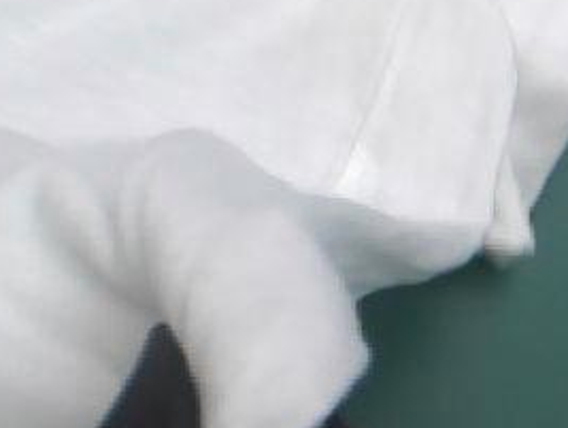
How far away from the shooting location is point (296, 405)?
0.327 feet

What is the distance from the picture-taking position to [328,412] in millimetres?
99

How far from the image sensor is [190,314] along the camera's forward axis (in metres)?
0.116

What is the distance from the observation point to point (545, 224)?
0.998 feet
